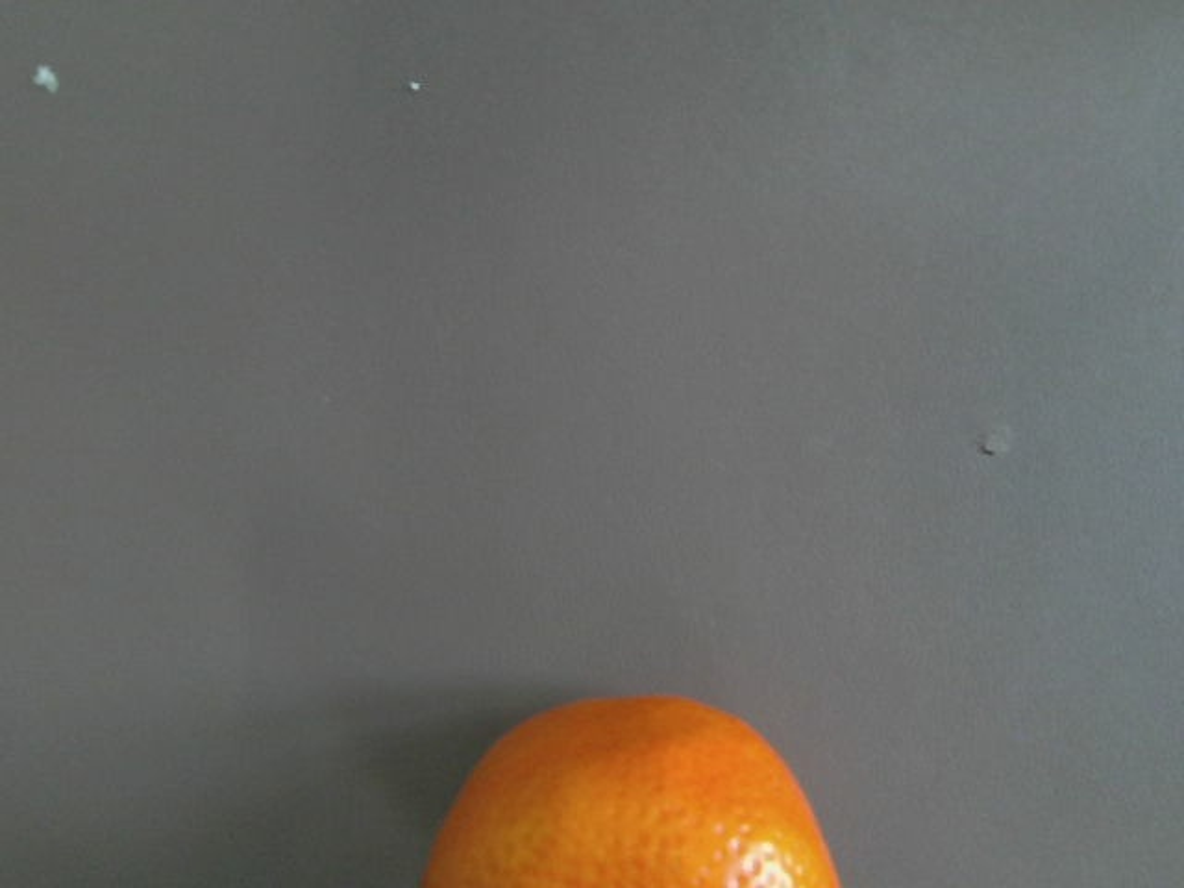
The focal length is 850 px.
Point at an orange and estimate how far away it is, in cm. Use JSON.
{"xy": [626, 790], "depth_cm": 12.9}
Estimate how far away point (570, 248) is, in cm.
18.2
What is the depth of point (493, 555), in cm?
17.9
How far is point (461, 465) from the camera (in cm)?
18.1
